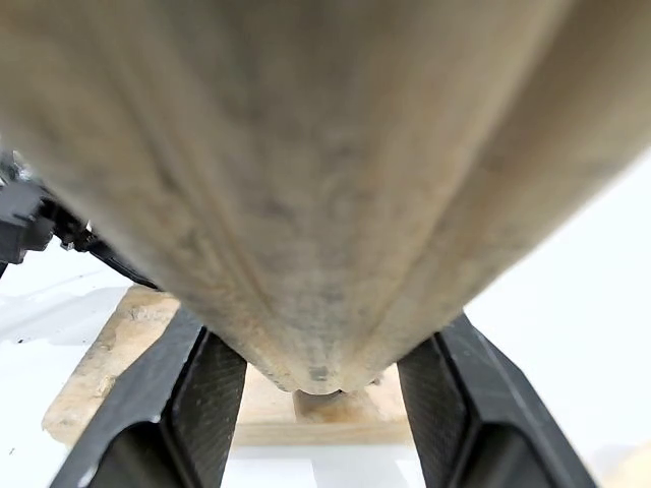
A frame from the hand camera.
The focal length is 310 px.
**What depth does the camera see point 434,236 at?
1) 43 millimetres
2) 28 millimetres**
1) 43 millimetres

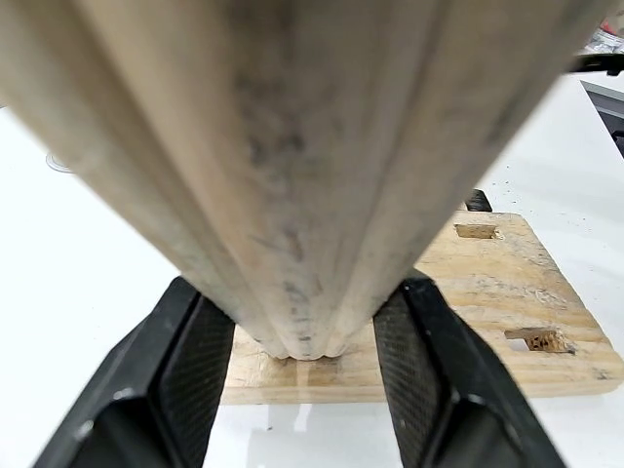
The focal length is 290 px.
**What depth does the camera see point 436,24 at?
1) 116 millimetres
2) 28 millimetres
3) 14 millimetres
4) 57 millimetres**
2) 28 millimetres

